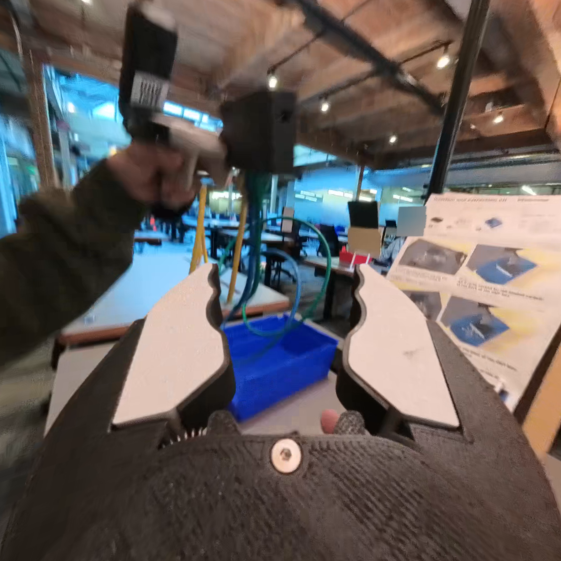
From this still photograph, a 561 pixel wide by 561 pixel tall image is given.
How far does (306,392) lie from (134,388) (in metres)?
0.580

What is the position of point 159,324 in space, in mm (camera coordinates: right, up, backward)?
(-41, -15, -87)

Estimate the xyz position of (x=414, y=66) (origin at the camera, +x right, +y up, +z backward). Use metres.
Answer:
(2.025, 3.222, -3.757)

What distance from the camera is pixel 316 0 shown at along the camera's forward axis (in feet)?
7.726

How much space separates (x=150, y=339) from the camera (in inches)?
3.22

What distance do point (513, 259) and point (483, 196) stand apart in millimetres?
179

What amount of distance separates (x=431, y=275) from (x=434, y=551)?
0.575m

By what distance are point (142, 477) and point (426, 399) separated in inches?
2.56

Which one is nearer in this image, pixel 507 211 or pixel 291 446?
pixel 291 446

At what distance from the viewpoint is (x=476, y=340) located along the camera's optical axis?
430 millimetres

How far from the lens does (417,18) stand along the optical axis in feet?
9.477

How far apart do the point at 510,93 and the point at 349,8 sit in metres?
3.099

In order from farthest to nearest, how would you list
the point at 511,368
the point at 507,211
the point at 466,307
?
1. the point at 507,211
2. the point at 466,307
3. the point at 511,368

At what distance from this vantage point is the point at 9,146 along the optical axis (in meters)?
4.866

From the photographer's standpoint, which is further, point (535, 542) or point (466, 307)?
point (466, 307)

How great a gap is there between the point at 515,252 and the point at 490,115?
6152mm

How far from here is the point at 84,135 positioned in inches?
197.85

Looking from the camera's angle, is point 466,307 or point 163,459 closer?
point 163,459

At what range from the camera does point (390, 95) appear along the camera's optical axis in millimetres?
4464

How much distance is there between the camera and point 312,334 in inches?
27.49

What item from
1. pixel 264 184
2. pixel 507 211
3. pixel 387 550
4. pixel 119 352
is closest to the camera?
pixel 387 550

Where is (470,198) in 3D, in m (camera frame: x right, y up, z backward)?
(0.429, 0.183, -0.560)

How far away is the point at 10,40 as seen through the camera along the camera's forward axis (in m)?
3.445
